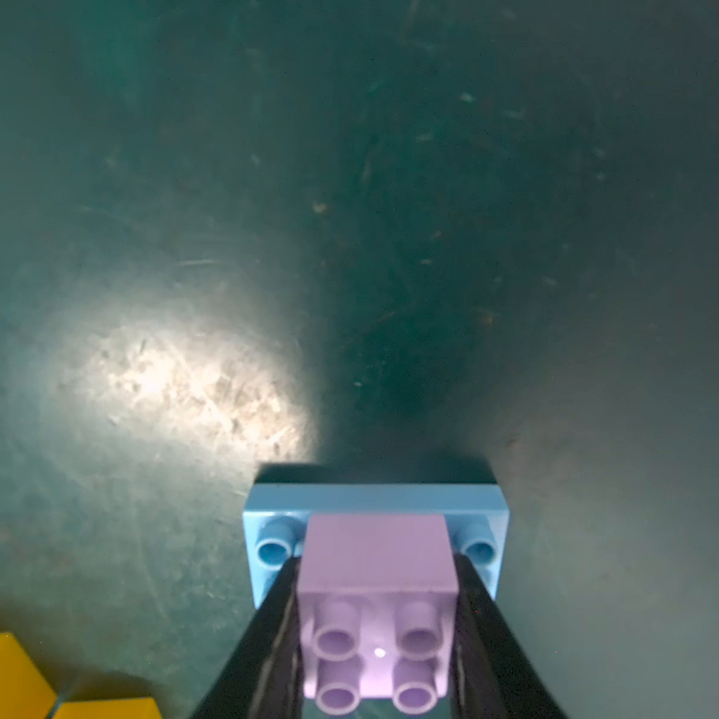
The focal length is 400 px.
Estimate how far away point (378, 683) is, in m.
0.09
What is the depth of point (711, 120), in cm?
7.1
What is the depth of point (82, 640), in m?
0.12
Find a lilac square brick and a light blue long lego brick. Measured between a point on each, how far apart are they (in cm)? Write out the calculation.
Lilac square brick: pixel (378, 575), depth ≈ 8.0 cm
Light blue long lego brick: pixel (279, 505), depth ≈ 9.5 cm
Offset across the image ≈ 2.4 cm
Depth offset = 9.5 - 8.0 = 1.5 cm
Straight-line distance = √(offset across the image² + depth offset²) = √(2.4² + 1.5²) = 2.8 cm
